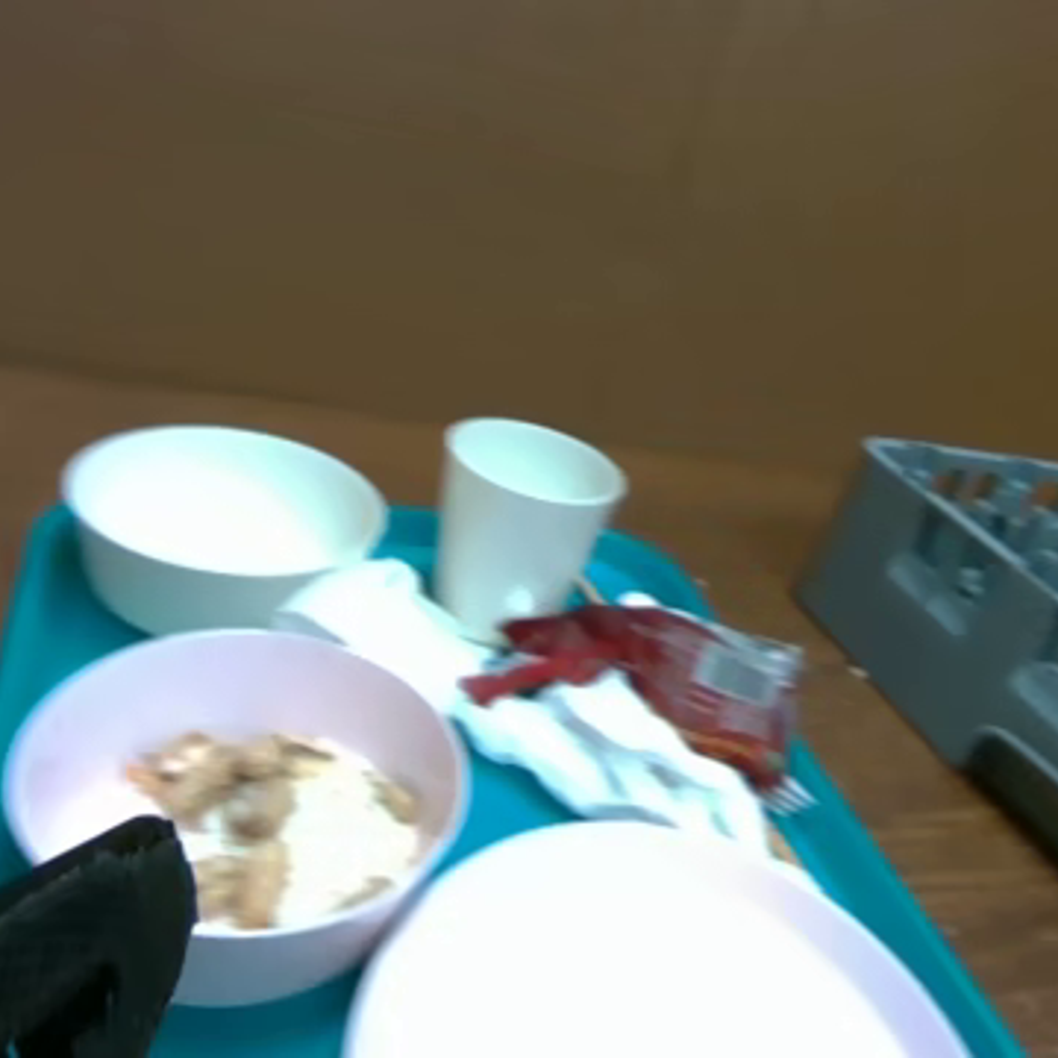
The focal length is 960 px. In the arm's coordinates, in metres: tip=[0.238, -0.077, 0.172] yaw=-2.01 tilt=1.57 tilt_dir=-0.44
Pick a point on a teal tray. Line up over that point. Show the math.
Teal tray: at (60, 633)
Spot straight below the gripper: below the picture
Error right in the picture ≈ -0.167 m
Error up in the picture ≈ 0.228 m
Picture right, in the arm's axes = (cos(yaw), sin(yaw)) = (cos(-2.01), sin(-2.01)) = (-0.425, -0.905)
Picture up, in the arm's axes = (-sin(yaw), cos(yaw)) = (0.905, -0.425)
Move = error right × picture right + error up × picture up = -0.167 × (-0.425, -0.905) + 0.228 × (0.905, -0.425) = (0.277, 0.054) m
Goal = tip + move = (0.238, -0.077) + (0.277, 0.054) = (0.515, -0.023) m
Distance to move = √(0.277² + 0.054²) = 0.282 m
Lined up before the move (within 0.02 m)? 0.282 ≥ 0.02, so no
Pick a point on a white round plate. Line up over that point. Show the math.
White round plate: at (615, 941)
Spot straight below the gripper: below the picture
Error right in the picture ≈ 0.052 m
Error up in the picture ≈ 0.150 m
Picture right, in the arm's axes = (cos(yaw), sin(yaw)) = (cos(-2.01), sin(-2.01)) = (-0.425, -0.905)
Picture up, in the arm's axes = (-sin(yaw), cos(yaw)) = (0.905, -0.425)
Move = error right × picture right + error up × picture up = 0.052 × (-0.425, -0.905) + 0.150 × (0.905, -0.425) = (0.114, -0.111) m
Goal = tip + move = (0.238, -0.077) + (0.114, -0.111) = (0.352, -0.188) m
Distance to move = √(0.114² + (-0.111)²) = 0.159 m
Lined up before the move (within 0.02 m)? 0.159 ≥ 0.02, so no
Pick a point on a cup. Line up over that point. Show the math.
Cup: at (562, 474)
Spot straight below the gripper: below the picture
Error right in the picture ≈ -0.003 m
Error up in the picture ≈ 0.339 m
Picture right, in the arm's axes = (cos(yaw), sin(yaw)) = (cos(-2.01), sin(-2.01)) = (-0.425, -0.905)
Picture up, in the arm's axes = (-sin(yaw), cos(yaw)) = (0.905, -0.425)
Move = error right × picture right + error up × picture up = -0.003 × (-0.425, -0.905) + 0.339 × (0.905, -0.425) = (0.308, -0.141) m
Goal = tip + move = (0.238, -0.077) + (0.308, -0.141) = (0.546, -0.218) m
Distance to move = √(0.308² + (-0.141)²) = 0.339 m
Lined up before the move (within 0.02 m)? 0.339 ≥ 0.02, so no
